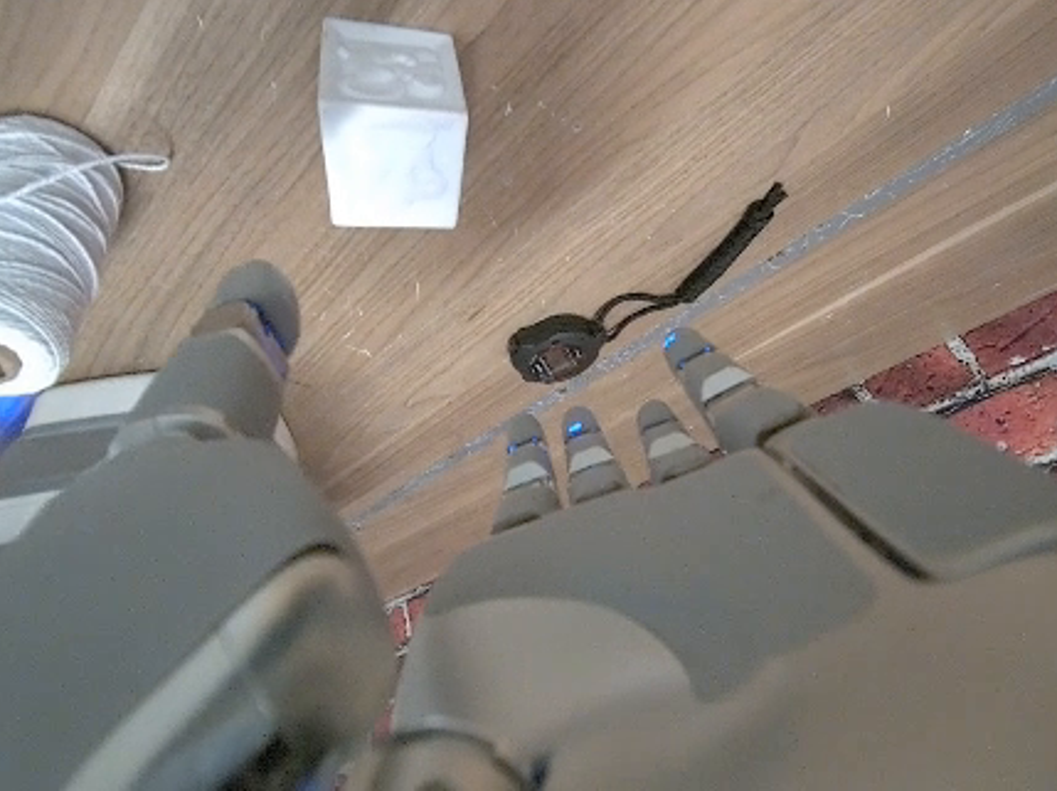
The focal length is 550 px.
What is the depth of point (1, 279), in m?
0.183
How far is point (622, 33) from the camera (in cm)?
23.8
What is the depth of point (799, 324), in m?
0.458
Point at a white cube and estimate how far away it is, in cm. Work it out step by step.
Pixel: (392, 99)
Endpoints: (320, 122), (465, 126)
Span in the image = √((465 - 320)² + (126 - 122)²) = 145 px
Real span ≈ 5.0 cm
Distance = focal length × real span / span in the image = 550 × 5.0 / 145 = 19.0 cm
